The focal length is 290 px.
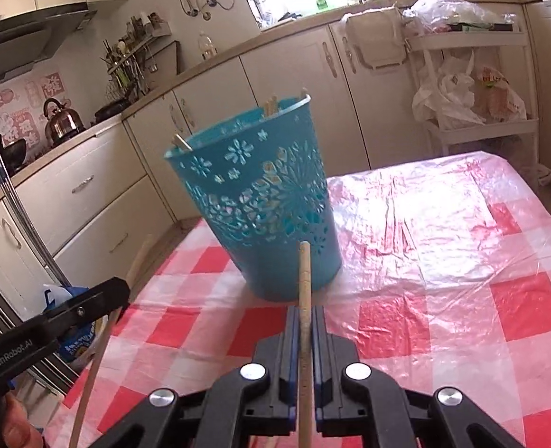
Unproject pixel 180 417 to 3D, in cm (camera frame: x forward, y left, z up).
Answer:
(6.3, 2.7, -5.1)

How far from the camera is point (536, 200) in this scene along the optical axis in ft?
0.731

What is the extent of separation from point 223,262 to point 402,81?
91.5 centimetres

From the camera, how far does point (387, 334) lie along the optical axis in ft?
0.625

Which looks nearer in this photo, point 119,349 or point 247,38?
point 119,349

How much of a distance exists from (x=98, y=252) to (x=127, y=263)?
180 mm

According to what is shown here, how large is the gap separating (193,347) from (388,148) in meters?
1.036

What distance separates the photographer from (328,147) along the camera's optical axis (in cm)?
113.9

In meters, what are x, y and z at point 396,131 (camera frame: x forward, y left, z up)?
(0.996, -0.449, 0.355)

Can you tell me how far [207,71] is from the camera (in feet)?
3.596

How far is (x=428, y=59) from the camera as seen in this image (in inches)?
24.08

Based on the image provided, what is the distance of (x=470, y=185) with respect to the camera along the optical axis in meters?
0.296

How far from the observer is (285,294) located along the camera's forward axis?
259 millimetres

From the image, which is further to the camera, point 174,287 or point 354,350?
point 174,287

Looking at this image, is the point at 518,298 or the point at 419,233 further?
the point at 419,233

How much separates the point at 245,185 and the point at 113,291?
11.2 centimetres

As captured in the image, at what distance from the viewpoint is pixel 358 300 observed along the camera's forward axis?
230 millimetres

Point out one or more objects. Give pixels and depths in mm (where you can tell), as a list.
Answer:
- white trolley [481,132]: 662 mm
- kettle [60,117]
